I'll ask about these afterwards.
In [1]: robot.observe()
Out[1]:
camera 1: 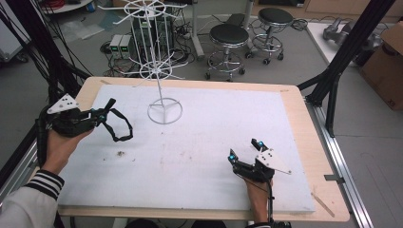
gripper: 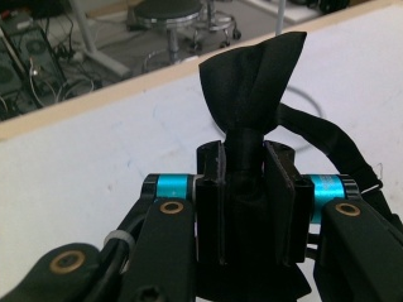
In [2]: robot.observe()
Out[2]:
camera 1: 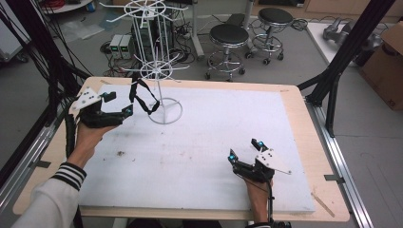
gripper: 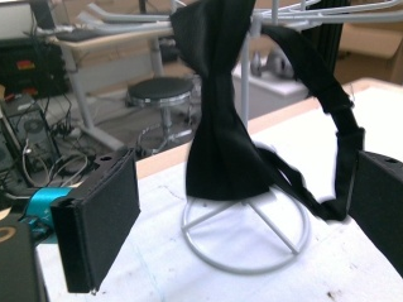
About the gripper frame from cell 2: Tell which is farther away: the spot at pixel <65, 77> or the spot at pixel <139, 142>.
spot at pixel <65, 77>
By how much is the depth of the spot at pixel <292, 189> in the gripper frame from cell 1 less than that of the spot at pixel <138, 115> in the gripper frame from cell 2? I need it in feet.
6.5
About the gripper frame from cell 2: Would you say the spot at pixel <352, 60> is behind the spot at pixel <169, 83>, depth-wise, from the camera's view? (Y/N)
Y
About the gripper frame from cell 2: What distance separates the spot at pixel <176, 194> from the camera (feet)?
1.1
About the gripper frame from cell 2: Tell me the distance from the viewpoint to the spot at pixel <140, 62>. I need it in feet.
6.2
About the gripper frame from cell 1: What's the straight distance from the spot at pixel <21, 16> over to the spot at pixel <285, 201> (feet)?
5.8
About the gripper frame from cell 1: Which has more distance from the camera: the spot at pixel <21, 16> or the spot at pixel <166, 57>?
spot at pixel <166, 57>
